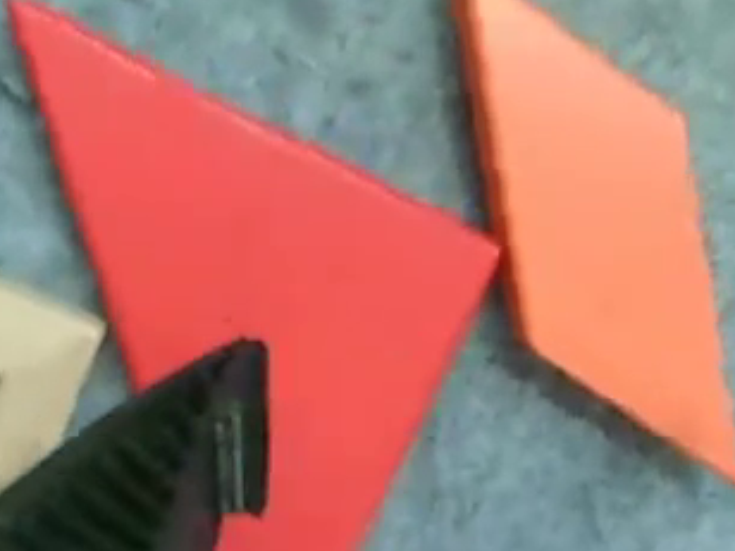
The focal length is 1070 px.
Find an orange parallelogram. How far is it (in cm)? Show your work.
Location: (581, 146)
Endpoints: (502, 241), (697, 207)
Size in the image = sqrt((697 - 502)^2 + (241 - 207)^2) = 198 px
True size ≈ 2.6 cm
Distance from the camera = focal length * true size / size in the image = 1070 * 2.6 / 198 = 14.1 cm
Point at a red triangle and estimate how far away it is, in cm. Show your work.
Location: (225, 230)
Endpoints: (129, 367), (489, 239)
Size in the image = sqrt((489 - 129)^2 + (367 - 239)^2) = 382 px
True size ≈ 4.9 cm
Distance from the camera = focal length * true size / size in the image = 1070 * 4.9 / 382 = 13.7 cm
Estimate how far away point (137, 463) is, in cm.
10.0
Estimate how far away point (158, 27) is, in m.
0.139
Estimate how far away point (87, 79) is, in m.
0.134
